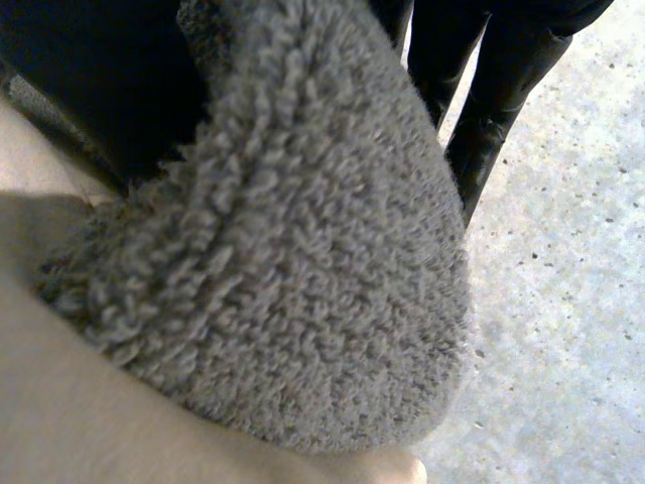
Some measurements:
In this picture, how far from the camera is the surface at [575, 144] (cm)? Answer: roughly 53.3 centimeters
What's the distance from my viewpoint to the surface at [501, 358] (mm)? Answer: roughly 479 millimeters
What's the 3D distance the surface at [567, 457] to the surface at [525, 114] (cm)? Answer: roughly 43.5 centimeters
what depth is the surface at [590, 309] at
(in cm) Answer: roughly 48.3 centimeters
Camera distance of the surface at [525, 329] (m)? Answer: roughly 0.485 meters
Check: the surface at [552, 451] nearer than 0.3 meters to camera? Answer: no
